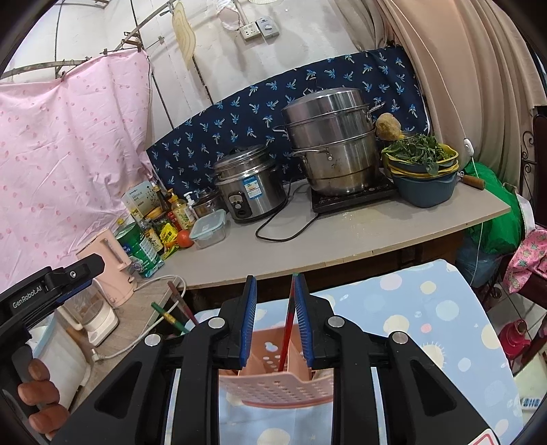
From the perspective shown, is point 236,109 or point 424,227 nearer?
point 424,227

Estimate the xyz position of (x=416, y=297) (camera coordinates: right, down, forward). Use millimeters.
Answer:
(269, 129, 324)

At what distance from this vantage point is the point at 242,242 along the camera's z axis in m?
0.712

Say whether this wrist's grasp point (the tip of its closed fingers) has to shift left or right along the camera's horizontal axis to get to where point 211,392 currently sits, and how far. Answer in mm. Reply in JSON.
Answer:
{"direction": "left", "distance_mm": 19}

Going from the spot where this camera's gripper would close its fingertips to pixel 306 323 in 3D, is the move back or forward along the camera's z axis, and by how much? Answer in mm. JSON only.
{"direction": "back", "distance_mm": 49}

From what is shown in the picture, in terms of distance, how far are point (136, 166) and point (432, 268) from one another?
1304 mm

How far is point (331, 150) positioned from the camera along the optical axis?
550 millimetres

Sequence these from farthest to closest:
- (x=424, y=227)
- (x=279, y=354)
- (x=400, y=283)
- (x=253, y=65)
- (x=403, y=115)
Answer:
(x=253, y=65), (x=403, y=115), (x=424, y=227), (x=400, y=283), (x=279, y=354)

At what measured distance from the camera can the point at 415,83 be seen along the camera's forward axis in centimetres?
59.4

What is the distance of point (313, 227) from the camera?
63.4 cm

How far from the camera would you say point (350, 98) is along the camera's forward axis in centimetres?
48.0

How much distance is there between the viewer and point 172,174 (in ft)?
3.568

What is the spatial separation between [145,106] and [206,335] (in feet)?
4.401

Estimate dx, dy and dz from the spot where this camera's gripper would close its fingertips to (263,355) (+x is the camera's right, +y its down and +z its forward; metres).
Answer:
(-0.018, 0.142, 0.135)

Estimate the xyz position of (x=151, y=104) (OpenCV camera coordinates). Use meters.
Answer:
(-0.742, -0.756, 0.952)

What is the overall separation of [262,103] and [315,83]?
25.3cm

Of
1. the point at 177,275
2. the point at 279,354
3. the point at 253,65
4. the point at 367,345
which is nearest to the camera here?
the point at 367,345

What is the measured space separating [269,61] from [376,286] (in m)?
1.063

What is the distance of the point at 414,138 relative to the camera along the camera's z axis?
43.0 centimetres

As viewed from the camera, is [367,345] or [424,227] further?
[424,227]

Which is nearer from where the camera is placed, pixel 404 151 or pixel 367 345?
pixel 367 345

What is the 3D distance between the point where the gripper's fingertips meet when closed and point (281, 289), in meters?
0.459

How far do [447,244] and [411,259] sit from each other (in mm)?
143

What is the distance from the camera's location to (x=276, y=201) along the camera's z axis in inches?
31.80

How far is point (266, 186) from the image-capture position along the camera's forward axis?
0.768 metres

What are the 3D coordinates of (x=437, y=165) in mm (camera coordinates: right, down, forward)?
(397, -157, 387)

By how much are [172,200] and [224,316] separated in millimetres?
987
